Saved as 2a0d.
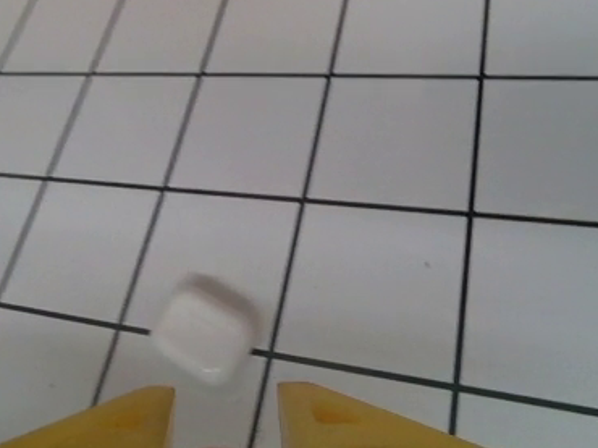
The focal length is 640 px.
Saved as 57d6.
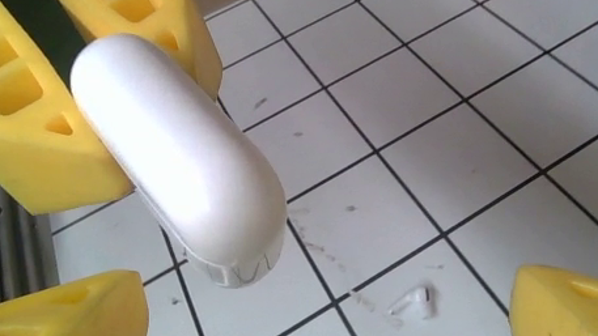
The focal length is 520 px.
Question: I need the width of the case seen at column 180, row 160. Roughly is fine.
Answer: About 0.02 m.

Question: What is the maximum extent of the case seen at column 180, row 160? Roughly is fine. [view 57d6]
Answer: About 0.06 m.

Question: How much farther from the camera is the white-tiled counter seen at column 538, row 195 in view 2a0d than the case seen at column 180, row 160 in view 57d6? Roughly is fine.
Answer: 0.27 m.

